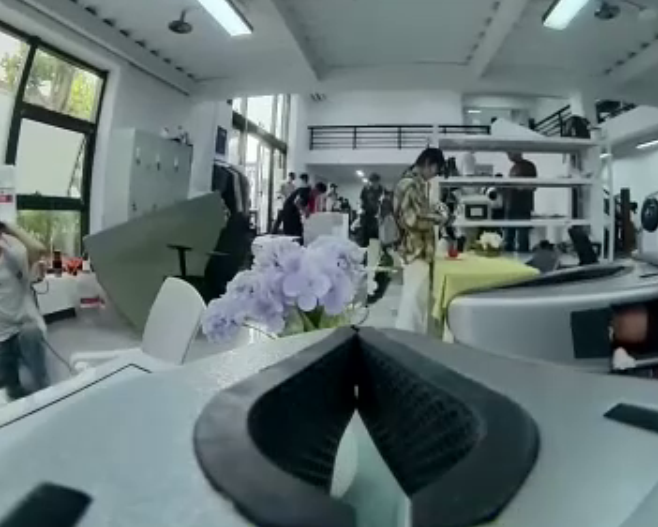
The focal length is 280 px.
(1) Taking depth into account, what's the distance between the flowers at (287, 280) and the point at (210, 87) in m?
Solution: approximately 4.09 m
